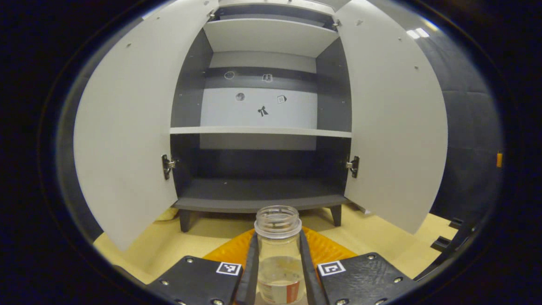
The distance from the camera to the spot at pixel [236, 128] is 0.313 m.
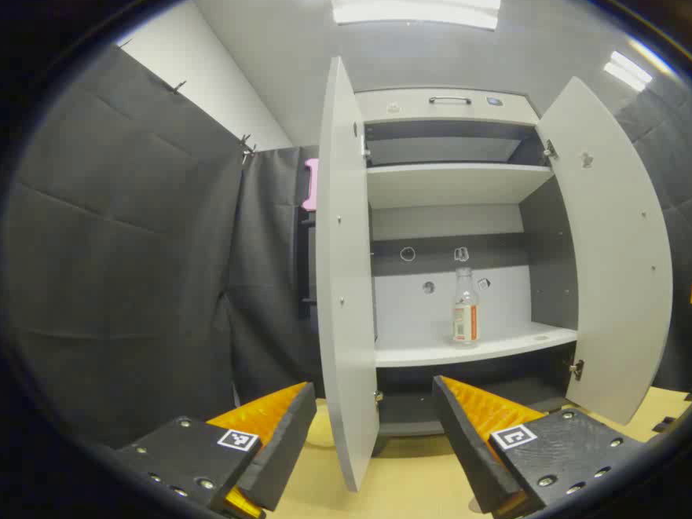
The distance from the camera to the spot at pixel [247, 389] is 0.924 m.
